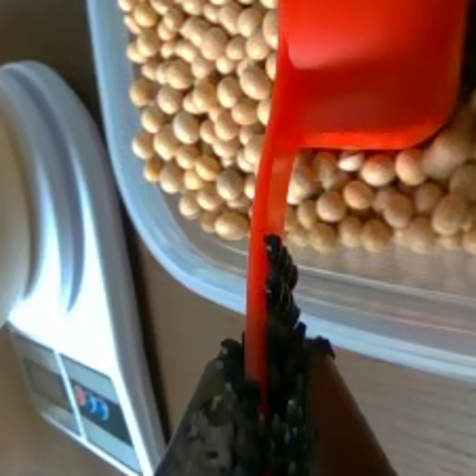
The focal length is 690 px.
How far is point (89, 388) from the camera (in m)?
0.36
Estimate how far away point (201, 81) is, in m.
0.16
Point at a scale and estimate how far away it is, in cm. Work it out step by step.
Position in the image: (74, 314)
Endpoints: (25, 61), (100, 456)
Span in the image = sqrt((100 - 25)^2 + (456 - 61)^2) = 402 px
True span ≈ 22.0 cm
Distance = focal length * true span / span in the image = 690 * 22.0 / 402 = 37.8 cm
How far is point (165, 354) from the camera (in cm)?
32.9
